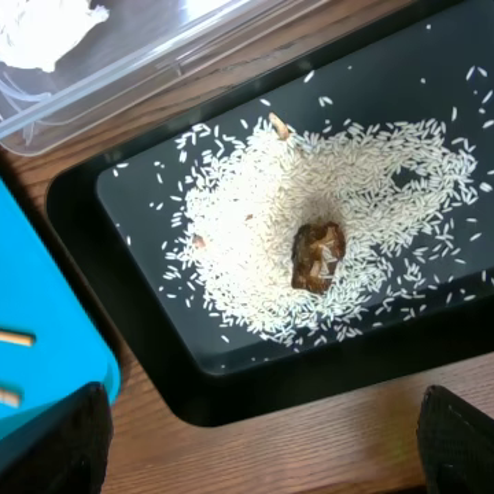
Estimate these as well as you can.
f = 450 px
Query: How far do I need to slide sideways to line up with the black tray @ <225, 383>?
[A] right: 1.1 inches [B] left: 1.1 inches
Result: B
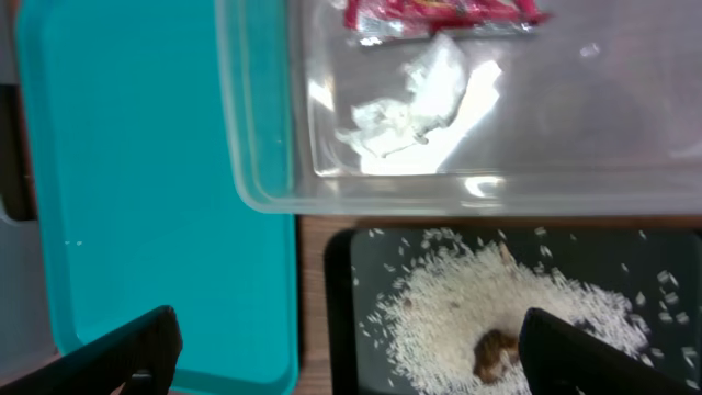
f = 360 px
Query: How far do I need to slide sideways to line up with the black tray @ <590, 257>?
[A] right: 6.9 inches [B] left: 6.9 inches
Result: A
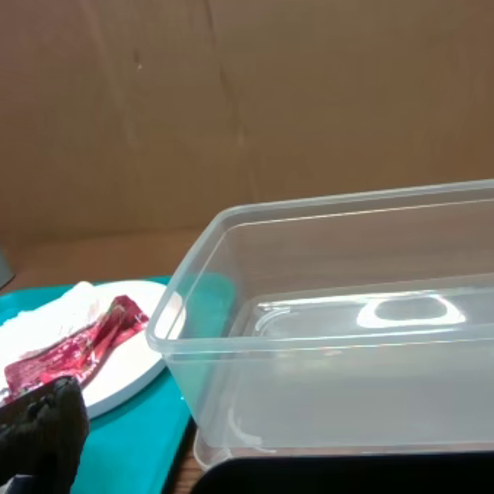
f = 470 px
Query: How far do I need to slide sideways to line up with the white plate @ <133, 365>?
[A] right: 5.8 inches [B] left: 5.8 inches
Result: B
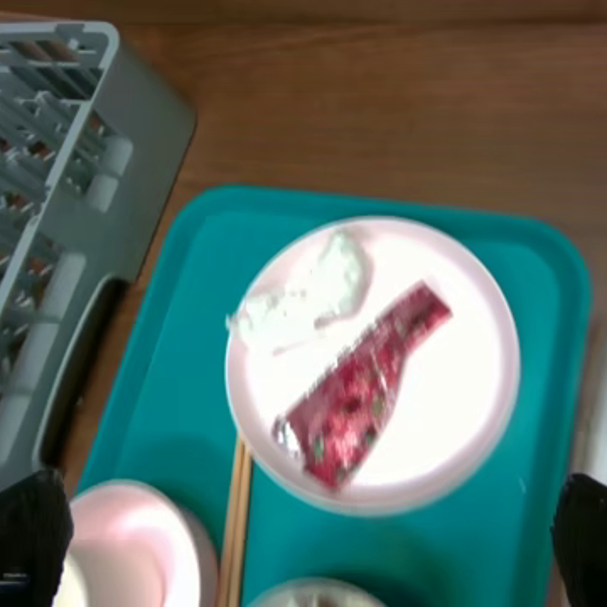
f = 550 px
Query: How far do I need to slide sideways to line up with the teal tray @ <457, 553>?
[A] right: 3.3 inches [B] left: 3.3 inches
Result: A
